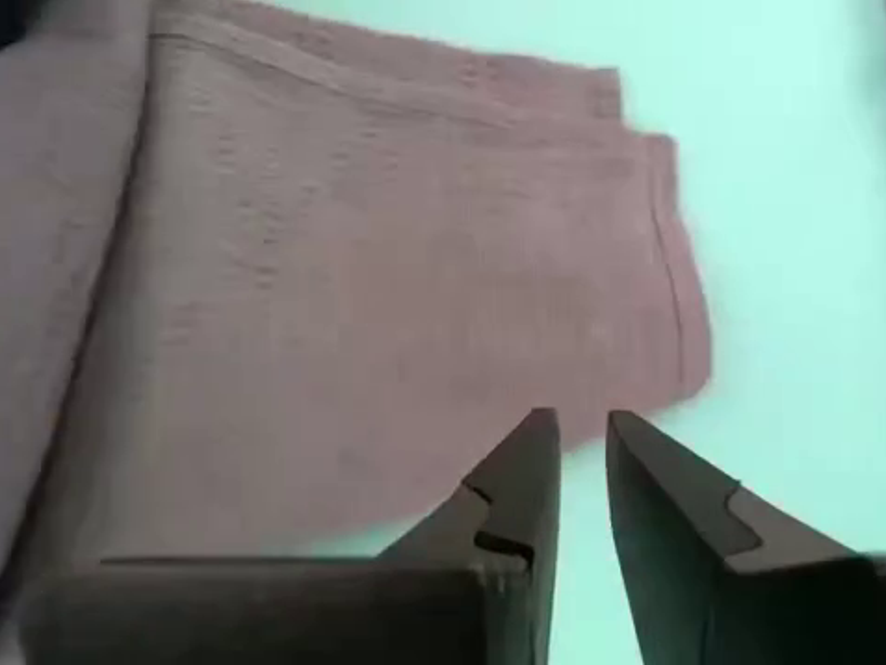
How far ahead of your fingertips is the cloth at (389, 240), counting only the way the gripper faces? 4.8 inches
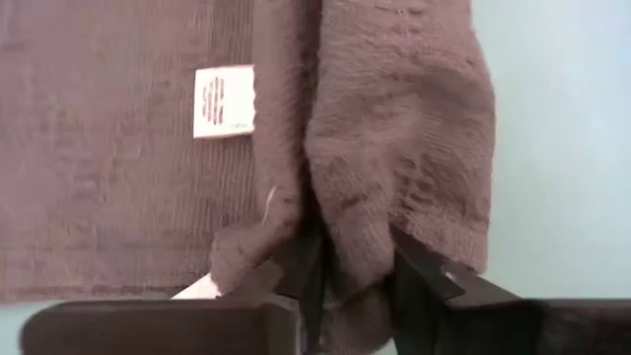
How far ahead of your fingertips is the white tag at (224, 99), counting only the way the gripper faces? 0.8 inches
